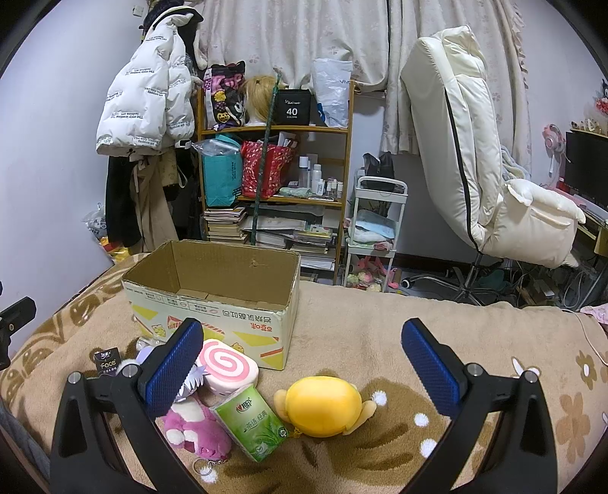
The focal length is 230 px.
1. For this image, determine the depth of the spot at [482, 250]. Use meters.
Its depth is about 0.604 meters.
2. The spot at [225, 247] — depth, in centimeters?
Around 38.0 centimeters.
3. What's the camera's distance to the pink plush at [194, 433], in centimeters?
Roughly 16.1 centimeters from the viewpoint.
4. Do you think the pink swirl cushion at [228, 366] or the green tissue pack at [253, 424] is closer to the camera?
The green tissue pack is the nearer one.
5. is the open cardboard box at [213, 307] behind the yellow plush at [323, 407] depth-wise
yep
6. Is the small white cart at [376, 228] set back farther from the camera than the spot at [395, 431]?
yep
